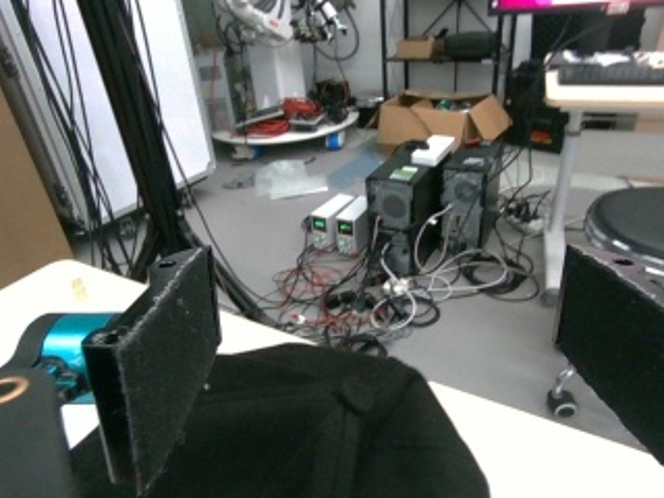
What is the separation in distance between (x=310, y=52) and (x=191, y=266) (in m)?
3.47

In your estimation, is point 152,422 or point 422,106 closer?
point 152,422

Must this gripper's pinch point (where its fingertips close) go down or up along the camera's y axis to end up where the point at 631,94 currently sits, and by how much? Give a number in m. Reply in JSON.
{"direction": "up", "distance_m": 0.370}

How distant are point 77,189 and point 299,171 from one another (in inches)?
45.23

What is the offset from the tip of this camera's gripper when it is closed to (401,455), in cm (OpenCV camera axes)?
(2.7, 10.6, 13.2)

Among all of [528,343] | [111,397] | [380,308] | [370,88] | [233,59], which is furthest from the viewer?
[370,88]

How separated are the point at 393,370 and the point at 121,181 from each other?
1937 millimetres

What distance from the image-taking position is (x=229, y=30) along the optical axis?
2.75 m

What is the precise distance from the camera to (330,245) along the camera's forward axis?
5.779ft

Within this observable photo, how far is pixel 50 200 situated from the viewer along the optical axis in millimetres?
1854

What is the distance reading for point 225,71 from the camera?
271.3 centimetres

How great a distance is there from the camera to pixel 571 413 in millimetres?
1047

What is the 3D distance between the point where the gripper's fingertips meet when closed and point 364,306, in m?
1.36

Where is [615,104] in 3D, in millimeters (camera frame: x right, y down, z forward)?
(649, -330, 1013)

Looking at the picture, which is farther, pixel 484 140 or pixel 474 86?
pixel 474 86

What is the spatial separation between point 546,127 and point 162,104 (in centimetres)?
196.5

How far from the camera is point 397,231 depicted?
1.52 m

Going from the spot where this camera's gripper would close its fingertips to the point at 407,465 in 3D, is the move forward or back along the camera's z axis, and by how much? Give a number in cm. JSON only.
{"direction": "forward", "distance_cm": 12.7}

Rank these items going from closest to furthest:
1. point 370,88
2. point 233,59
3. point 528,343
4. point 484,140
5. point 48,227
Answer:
point 528,343, point 48,227, point 484,140, point 233,59, point 370,88

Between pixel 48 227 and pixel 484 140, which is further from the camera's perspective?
pixel 484 140

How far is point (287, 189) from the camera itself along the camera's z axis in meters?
2.36

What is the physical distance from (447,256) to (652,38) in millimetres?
1433

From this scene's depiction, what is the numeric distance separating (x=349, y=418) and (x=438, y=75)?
10.526ft

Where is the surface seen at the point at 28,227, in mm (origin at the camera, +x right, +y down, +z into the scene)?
(-1117, -80, 1669)

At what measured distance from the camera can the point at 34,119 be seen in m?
1.64

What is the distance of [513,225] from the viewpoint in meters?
1.83

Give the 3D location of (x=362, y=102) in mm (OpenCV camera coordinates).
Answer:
(209, -1009, 3106)
